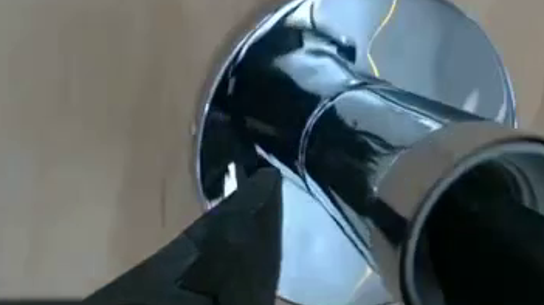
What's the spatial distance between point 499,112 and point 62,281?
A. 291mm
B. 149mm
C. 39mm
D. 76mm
B.

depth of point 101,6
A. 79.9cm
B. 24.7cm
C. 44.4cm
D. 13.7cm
D.

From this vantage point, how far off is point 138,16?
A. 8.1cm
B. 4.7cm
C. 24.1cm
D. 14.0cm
D.

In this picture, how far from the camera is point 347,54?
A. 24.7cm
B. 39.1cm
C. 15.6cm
C.

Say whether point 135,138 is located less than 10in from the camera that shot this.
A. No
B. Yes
B.

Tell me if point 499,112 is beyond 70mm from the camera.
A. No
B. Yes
B.

